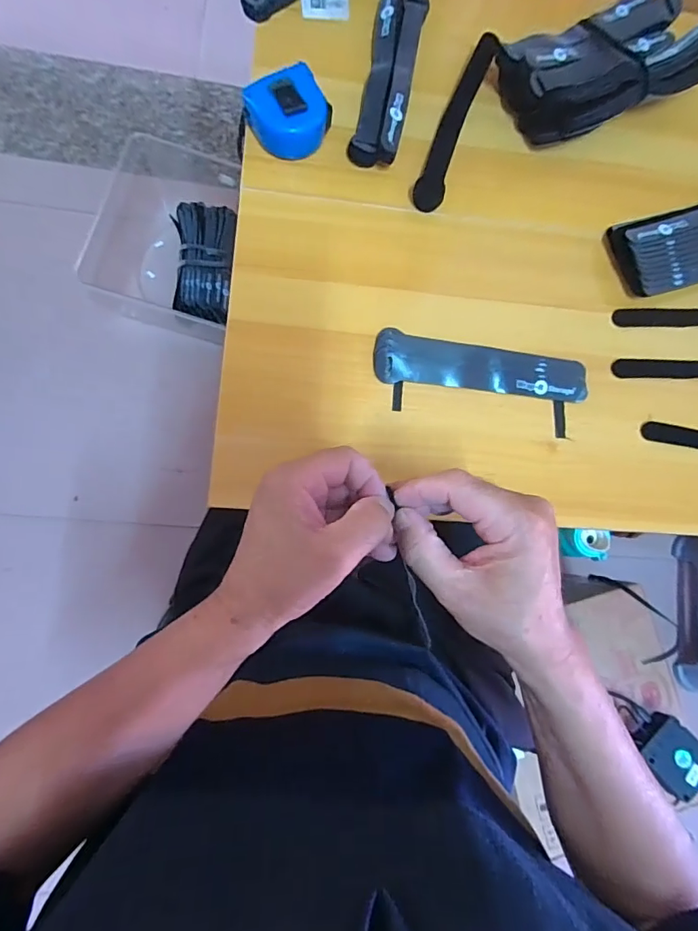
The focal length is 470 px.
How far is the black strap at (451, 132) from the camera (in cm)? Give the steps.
Edge pixels: (489, 32), (420, 212)
Real size ~ 18.7 cm
Size in the image = sqrt((489 - 420)**2 + (212 - 32)**2) = 193 px
Depth = focal length * real size / size in the image = 470 * 18.7 / 193 = 45.5 cm
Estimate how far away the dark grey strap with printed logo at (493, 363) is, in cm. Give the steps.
Edge pixels: (373, 353), (587, 391)
Real size ~ 20.2 cm
Size in the image = sqrt((587 - 373)**2 + (391 - 353)**2) = 217 px
Depth = focal length * real size / size in the image = 470 * 20.2 / 217 = 43.8 cm
